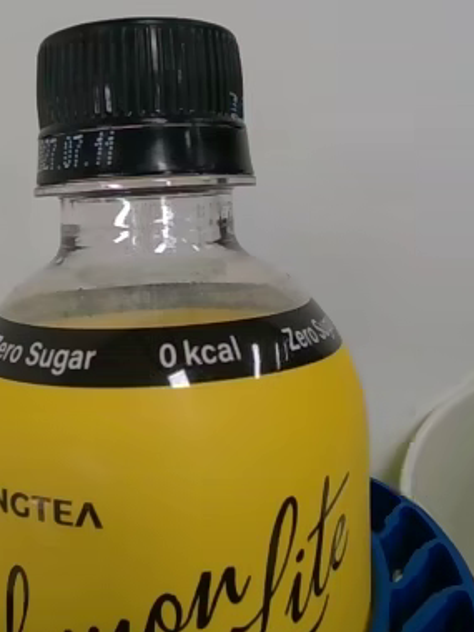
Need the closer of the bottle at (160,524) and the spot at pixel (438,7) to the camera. the bottle at (160,524)
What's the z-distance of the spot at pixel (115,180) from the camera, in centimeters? 9.0 centimeters
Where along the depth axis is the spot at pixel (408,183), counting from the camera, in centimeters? 36.1 centimeters
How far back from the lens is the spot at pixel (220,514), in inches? 3.1 inches
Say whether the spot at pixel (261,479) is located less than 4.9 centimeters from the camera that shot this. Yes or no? no
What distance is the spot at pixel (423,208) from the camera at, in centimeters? 37.3 centimeters
